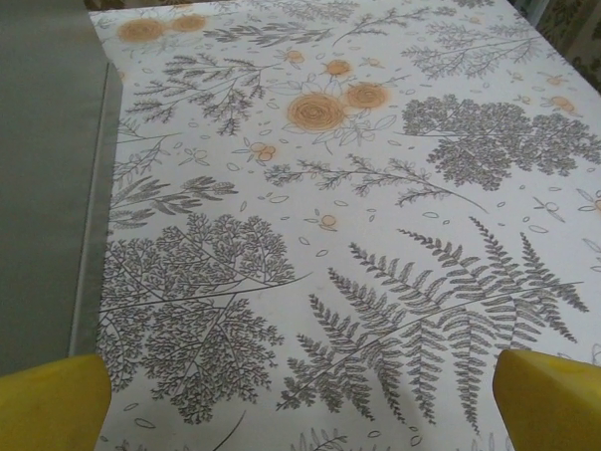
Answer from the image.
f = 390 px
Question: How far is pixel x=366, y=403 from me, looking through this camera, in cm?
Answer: Roughly 16.6 centimeters from the viewpoint.

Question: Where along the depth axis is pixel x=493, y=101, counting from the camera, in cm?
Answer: Somewhere near 28.3 centimeters.

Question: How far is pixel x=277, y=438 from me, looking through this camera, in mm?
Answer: That's 158 millimeters.

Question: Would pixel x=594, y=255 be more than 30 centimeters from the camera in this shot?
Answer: No

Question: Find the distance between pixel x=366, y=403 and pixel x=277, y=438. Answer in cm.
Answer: I get 4.0 centimeters.

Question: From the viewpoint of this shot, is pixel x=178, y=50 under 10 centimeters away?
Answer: No

